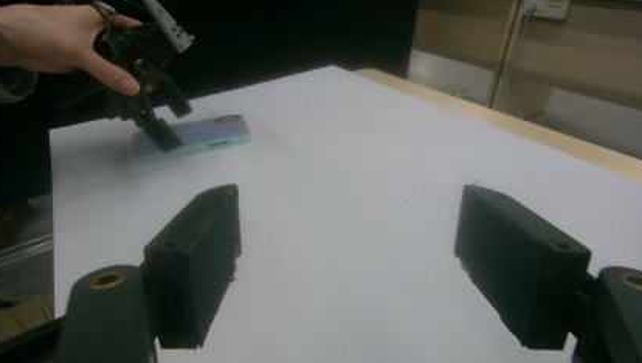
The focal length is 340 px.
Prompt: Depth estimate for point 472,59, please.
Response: 1693 millimetres.

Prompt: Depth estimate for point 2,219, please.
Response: 1180 millimetres.

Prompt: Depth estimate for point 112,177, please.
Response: 376 millimetres.

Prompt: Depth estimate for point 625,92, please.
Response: 1273 millimetres.

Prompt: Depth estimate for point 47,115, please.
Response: 945 millimetres.

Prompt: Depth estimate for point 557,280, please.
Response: 69 millimetres.

